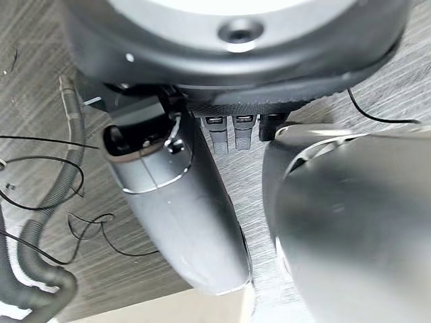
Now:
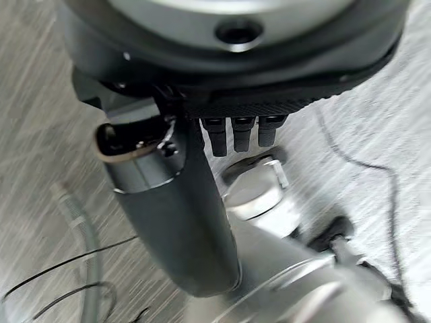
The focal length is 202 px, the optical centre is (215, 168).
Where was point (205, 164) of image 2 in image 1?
on the gripper
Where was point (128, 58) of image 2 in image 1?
on the gripper
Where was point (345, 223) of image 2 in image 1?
hidden
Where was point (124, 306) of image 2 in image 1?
[94, 208]
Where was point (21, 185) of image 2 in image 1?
[34, 68]
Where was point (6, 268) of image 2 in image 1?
[2, 140]
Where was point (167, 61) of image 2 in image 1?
on the gripper
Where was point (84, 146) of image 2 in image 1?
hidden
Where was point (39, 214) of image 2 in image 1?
[42, 101]
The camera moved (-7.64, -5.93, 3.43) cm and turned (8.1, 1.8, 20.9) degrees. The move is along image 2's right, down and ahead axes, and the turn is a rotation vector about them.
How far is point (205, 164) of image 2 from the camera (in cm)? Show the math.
Match in image 1: it moves with the camera, so can't triangulate
Estimated depth ~ 8.4 cm
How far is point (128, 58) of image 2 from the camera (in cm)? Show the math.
Match in image 1: it moves with the camera, so can't triangulate
Estimated depth ~ 4.7 cm
